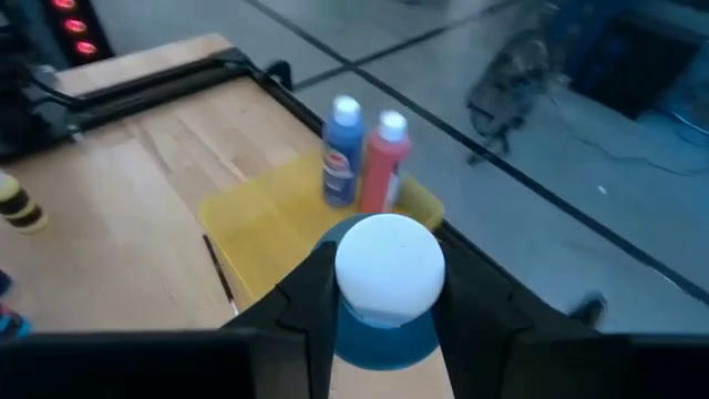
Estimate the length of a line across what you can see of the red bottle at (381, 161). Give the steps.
Real span ~ 4.3 cm
Edges: (363, 159), (399, 164)
Apparent span = sqrt((399 - 363)**2 + (164 - 159)**2) = 36 px
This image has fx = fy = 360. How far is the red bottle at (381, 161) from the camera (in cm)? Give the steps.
Distance from the camera = focal length * real span / apparent span = 360 * 4.3 / 36 = 43.0 cm
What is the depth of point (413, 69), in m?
2.42
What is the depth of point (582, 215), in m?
1.71
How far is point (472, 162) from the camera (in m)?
1.87
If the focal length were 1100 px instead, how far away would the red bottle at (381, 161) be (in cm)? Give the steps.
Distance from the camera = focal length * real span / apparent span = 1100 * 4.3 / 36 = 131.4 cm
